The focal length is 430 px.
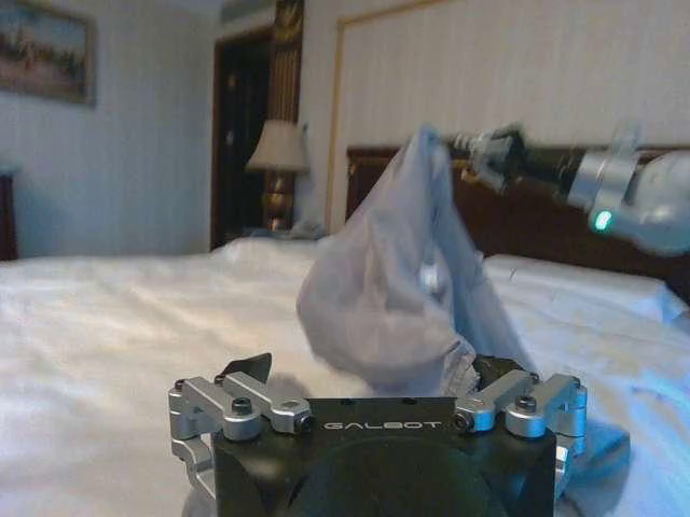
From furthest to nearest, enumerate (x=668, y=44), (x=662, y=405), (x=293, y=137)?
1. (x=293, y=137)
2. (x=668, y=44)
3. (x=662, y=405)

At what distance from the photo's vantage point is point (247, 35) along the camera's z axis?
11.071 ft

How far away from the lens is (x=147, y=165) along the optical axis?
11.552 ft

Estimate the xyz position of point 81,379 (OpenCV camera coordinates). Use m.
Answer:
(-0.421, 0.183, 0.664)

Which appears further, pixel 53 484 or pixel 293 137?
pixel 293 137

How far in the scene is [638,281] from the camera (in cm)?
157.5

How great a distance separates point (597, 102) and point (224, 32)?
3.068m

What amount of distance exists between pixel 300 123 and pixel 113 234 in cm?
177.5

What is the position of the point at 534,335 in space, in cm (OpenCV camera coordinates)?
(44.7, 17.2, 101.4)

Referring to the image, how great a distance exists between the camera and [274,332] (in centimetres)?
97.7

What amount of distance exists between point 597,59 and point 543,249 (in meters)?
0.835

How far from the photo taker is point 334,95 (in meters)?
2.819

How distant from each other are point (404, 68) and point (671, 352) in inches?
81.03

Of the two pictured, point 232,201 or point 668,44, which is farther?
point 232,201

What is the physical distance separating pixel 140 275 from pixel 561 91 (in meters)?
1.903

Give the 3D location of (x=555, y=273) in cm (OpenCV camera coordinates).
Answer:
(81.0, 3.6, 164.6)

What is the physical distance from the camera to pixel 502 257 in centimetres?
194.5

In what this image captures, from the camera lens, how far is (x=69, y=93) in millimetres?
3023

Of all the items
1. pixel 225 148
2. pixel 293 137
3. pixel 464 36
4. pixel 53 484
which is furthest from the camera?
pixel 225 148

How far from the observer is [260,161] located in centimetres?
277.4

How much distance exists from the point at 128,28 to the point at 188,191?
1320mm

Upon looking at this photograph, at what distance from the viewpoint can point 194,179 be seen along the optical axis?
385.0cm

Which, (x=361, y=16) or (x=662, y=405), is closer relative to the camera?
(x=662, y=405)
